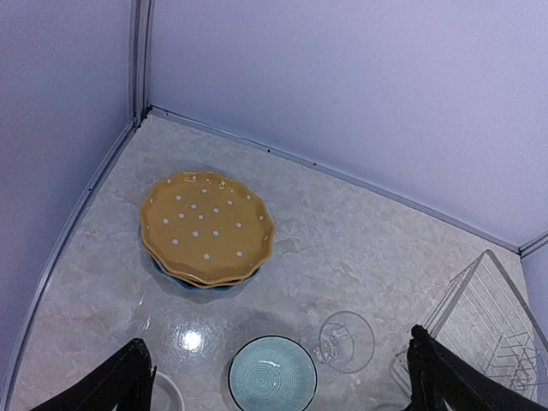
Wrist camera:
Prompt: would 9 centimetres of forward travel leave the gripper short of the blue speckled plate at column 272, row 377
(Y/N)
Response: Y

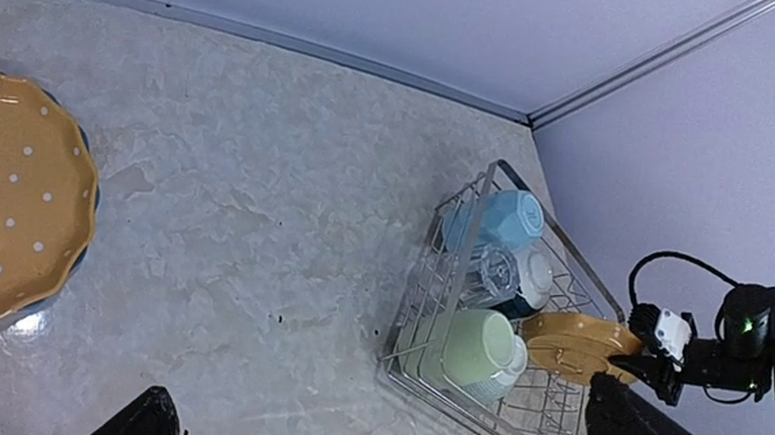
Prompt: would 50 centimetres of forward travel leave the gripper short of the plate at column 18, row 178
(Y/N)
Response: N

